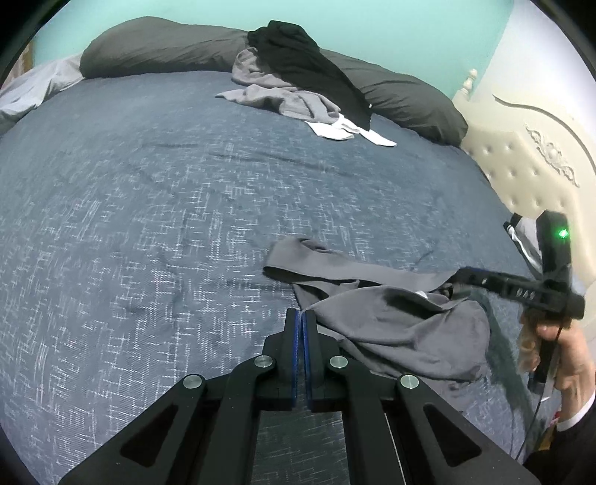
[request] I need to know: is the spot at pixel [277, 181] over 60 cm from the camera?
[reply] no
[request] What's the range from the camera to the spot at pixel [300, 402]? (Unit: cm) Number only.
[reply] 13.9
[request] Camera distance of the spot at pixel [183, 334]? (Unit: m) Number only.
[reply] 0.143
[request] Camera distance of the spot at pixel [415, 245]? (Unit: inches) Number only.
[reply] 11.7
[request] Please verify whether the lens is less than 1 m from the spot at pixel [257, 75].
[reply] yes
